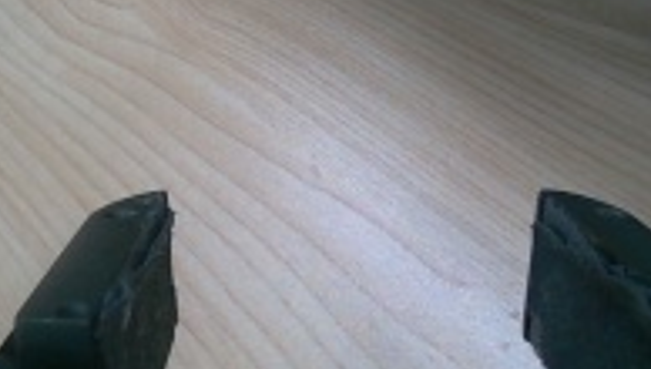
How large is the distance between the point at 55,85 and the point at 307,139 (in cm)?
9.4

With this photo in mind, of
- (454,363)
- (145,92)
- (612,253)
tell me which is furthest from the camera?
(145,92)

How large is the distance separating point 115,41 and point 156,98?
33mm

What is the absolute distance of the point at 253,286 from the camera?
0.185 metres

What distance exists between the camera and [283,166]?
0.203 metres

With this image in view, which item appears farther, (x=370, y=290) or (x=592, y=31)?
(x=592, y=31)

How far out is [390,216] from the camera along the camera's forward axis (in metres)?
0.187

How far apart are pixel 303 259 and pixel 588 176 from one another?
0.240ft

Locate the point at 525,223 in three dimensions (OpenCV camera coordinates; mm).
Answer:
(48, 9, 178)

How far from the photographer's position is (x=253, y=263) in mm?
189

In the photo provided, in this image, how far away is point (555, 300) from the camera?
9.4 cm

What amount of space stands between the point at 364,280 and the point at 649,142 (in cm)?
7.7

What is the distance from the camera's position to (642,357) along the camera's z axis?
2.92 inches

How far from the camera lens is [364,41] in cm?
22.0

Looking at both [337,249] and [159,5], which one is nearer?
[337,249]

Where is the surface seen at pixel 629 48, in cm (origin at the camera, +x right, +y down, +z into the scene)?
(8.0, -3.6, 19.8)

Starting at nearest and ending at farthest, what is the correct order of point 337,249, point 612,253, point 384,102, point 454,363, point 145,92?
point 612,253 → point 454,363 → point 337,249 → point 384,102 → point 145,92

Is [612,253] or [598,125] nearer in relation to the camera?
[612,253]

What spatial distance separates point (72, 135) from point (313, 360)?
4.37 inches

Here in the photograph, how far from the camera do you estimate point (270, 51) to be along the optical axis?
227 mm

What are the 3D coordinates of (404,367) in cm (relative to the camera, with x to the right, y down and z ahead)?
(1.8, 4.2, 16.6)

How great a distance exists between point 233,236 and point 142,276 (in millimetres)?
116

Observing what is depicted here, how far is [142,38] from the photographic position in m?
0.244
